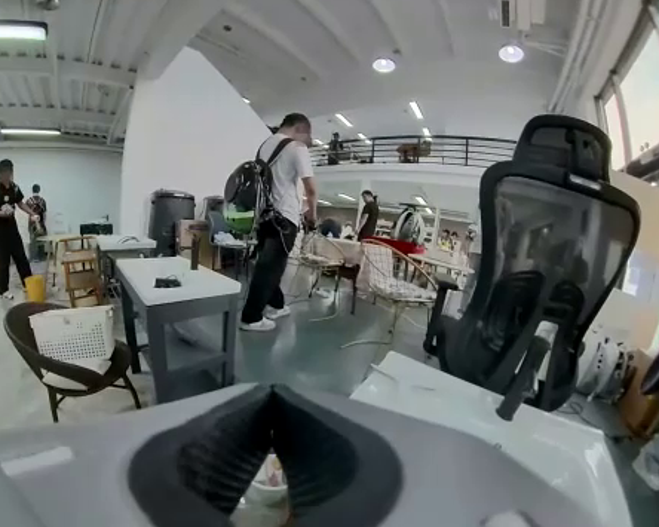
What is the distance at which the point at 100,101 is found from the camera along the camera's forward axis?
6.472ft

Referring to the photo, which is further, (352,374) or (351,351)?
(351,351)

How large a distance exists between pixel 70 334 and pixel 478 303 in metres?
1.465

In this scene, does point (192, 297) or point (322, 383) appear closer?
point (192, 297)

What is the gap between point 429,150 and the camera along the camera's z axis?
5.064m

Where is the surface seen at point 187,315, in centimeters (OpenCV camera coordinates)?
(-52.5, 19.7, 71.1)

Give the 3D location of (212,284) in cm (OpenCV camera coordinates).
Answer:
(-49.6, 8.9, 86.5)

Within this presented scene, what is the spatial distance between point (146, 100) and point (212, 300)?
2882 mm

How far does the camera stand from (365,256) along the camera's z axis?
191.1 centimetres

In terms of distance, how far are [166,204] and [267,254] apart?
197.6 centimetres

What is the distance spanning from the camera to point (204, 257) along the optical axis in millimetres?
2573

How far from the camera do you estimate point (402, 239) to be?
9.631 feet

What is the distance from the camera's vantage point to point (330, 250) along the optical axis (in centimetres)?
214.9

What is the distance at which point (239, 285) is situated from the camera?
90.5cm

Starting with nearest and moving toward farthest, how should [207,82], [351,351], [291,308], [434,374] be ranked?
[434,374]
[351,351]
[291,308]
[207,82]

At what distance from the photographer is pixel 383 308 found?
2.543 metres

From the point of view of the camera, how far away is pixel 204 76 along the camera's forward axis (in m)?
2.470

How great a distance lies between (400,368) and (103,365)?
1.104 m

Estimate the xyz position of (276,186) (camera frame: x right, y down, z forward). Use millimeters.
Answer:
(-335, -519, 1418)

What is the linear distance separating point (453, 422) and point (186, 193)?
3293mm

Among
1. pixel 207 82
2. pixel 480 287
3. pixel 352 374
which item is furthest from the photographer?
pixel 207 82

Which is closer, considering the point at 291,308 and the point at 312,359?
the point at 312,359

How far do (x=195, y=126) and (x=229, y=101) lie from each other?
960mm
